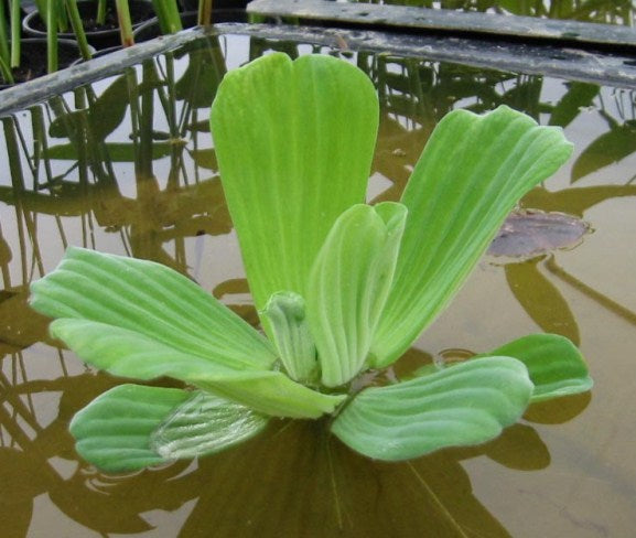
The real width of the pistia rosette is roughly 0.196 m.
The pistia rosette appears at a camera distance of 0.401 m.
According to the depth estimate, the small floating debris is 0.552 m from the camera.
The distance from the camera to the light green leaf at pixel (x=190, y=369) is 0.354 m.
